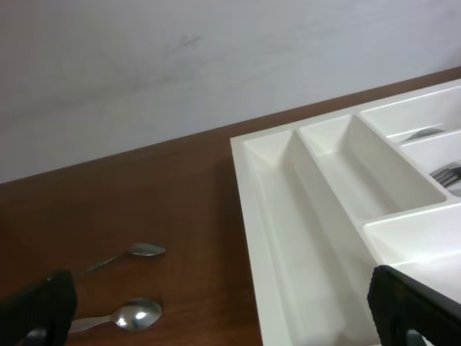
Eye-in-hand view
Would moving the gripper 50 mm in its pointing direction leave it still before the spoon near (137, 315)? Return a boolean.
True
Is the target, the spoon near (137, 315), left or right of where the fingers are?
left
